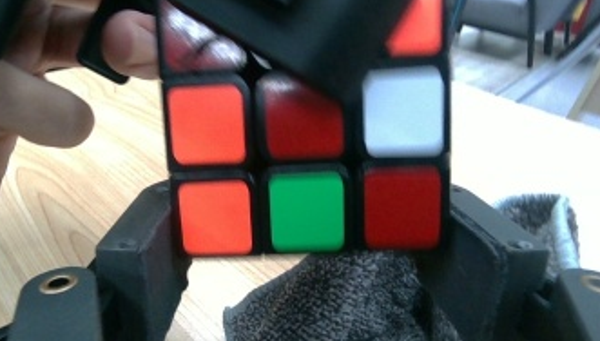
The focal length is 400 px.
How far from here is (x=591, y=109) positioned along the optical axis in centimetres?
138.0

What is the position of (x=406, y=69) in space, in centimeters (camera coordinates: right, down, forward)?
(2.6, -2.4, 9.8)

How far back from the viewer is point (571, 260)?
0.351ft

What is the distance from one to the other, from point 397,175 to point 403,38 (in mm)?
33

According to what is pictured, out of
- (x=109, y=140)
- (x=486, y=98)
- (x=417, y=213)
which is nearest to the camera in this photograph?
(x=417, y=213)

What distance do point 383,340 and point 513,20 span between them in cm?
326.5

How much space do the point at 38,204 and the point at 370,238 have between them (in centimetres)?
23.1

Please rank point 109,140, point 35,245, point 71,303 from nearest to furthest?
point 71,303 → point 35,245 → point 109,140

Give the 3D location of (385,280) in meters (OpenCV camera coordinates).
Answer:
(0.034, 0.044, 0.159)

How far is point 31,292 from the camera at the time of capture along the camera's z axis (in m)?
0.059

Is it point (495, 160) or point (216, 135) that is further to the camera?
point (495, 160)

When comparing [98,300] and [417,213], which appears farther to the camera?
[417,213]

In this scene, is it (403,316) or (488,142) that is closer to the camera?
(403,316)

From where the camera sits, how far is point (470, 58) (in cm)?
302.8

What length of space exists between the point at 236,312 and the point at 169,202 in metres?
0.100

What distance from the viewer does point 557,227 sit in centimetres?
14.3

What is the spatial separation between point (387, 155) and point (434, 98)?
1.8 cm

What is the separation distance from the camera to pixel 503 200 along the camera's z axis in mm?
192

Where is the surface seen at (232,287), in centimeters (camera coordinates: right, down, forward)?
(-3.6, 6.2, 20.6)

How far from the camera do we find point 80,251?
212mm

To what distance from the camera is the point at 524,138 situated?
1.318ft

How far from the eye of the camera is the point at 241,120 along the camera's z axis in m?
0.099
